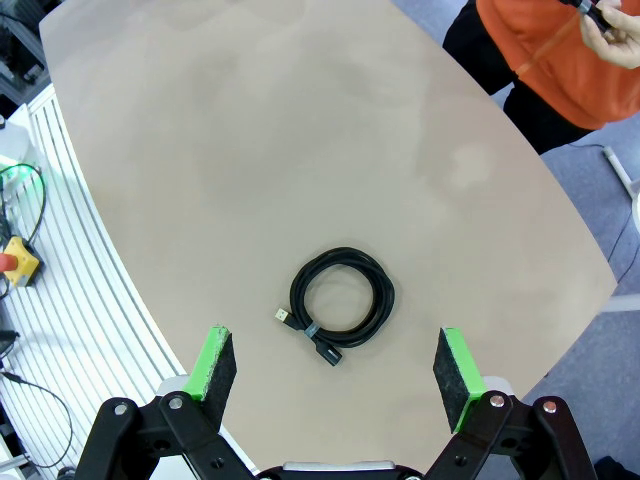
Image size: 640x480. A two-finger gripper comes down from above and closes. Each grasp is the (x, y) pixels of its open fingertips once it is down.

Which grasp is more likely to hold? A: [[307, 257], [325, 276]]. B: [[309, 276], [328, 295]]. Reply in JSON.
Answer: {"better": "A", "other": "too_narrow"}

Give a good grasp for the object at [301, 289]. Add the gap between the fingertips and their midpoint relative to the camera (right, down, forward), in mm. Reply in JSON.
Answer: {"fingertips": [[360, 313], [383, 328]], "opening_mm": 34, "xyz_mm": [62, 90, 440]}

